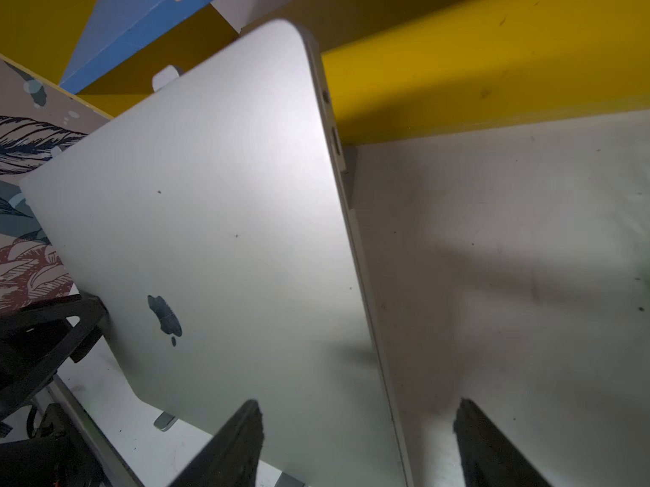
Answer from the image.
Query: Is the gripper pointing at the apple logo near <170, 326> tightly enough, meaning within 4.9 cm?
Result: no
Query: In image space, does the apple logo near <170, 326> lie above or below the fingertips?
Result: above
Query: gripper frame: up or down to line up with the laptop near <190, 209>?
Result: up
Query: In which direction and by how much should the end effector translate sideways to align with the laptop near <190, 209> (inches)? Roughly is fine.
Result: left 3 in
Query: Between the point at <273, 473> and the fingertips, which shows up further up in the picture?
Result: the fingertips
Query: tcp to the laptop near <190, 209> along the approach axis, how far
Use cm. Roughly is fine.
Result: 6 cm
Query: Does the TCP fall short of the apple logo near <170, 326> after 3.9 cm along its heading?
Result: yes
